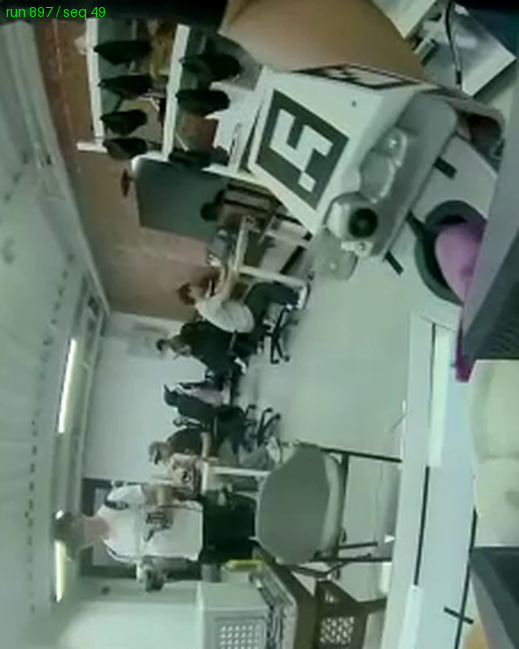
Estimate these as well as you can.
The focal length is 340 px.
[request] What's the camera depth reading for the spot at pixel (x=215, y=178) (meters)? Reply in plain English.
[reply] About 3.16 m from the camera.
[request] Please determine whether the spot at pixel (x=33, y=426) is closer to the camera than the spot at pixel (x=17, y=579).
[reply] No
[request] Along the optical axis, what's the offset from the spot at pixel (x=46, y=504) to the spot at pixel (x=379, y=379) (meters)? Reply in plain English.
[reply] -1.90 m.
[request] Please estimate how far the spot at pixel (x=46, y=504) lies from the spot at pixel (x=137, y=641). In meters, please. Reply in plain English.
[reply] That's roughly 2.27 m.
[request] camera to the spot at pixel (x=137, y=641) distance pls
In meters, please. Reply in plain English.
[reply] Approximately 3.16 m.
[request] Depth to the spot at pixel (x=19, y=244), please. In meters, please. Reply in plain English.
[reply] 3.55 m from the camera.
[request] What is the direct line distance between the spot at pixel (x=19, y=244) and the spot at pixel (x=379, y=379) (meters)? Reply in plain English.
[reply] Looks like 3.83 m.
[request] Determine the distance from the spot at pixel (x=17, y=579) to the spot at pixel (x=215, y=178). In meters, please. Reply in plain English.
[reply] Roughly 4.99 m in a straight line.
